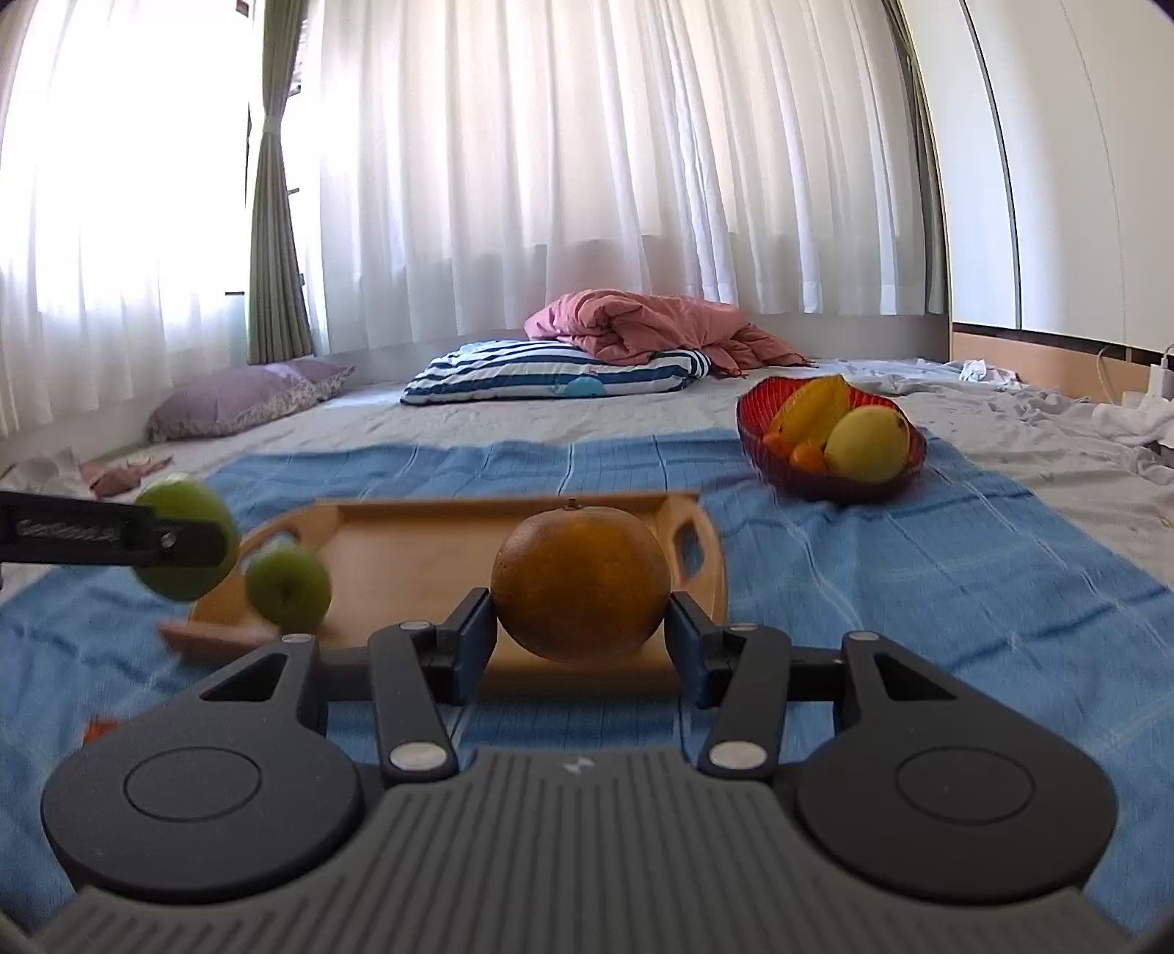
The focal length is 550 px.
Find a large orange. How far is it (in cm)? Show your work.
Position in the image: (580, 584)
Edges: (492, 591), (671, 572)
Size in the image = sqrt((671 - 492)**2 + (591 - 572)**2) = 180 px
Real size ~ 4.4 cm
Depth = focal length * real size / size in the image = 550 * 4.4 / 180 = 13.4 cm
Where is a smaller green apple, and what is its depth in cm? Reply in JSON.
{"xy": [288, 588], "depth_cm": 29.0}
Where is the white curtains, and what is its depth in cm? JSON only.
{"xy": [588, 184], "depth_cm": 156.2}
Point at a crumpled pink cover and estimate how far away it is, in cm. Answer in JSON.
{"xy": [646, 323], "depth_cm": 117.5}
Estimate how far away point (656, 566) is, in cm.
13.0
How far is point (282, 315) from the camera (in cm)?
156.9
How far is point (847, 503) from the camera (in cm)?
47.0
